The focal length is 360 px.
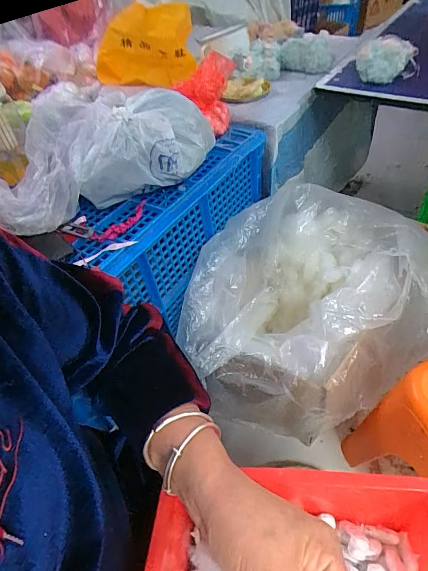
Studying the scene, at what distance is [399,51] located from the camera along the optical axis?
0.731 meters

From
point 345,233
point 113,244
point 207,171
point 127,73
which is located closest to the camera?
point 113,244

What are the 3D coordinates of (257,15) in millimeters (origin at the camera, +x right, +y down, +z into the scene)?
(153, -955, 1276)

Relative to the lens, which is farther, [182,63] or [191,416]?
[182,63]

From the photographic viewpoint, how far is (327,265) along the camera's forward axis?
0.764 m

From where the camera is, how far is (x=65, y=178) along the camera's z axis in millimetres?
537

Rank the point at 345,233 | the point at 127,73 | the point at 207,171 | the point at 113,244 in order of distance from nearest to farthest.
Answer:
1. the point at 113,244
2. the point at 207,171
3. the point at 345,233
4. the point at 127,73

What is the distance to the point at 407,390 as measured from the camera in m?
0.582

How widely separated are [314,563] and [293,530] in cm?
2.1

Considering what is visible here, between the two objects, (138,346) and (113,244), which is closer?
(138,346)

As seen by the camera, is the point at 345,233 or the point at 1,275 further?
the point at 345,233

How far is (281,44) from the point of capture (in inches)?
34.08

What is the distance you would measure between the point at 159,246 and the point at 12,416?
0.372 m

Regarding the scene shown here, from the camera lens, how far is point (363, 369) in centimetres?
66.4

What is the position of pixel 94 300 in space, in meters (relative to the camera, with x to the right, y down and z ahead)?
(-0.113, 0.015, 0.344)

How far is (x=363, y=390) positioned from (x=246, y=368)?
8.82 inches

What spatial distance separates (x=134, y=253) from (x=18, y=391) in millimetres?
308

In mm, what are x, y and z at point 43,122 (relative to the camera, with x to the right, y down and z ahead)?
(-274, -261, 584)

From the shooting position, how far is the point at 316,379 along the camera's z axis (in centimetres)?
59.5

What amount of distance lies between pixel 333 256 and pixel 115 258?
17.88 inches

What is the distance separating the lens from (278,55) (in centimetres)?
87.0

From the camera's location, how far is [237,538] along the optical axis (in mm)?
219
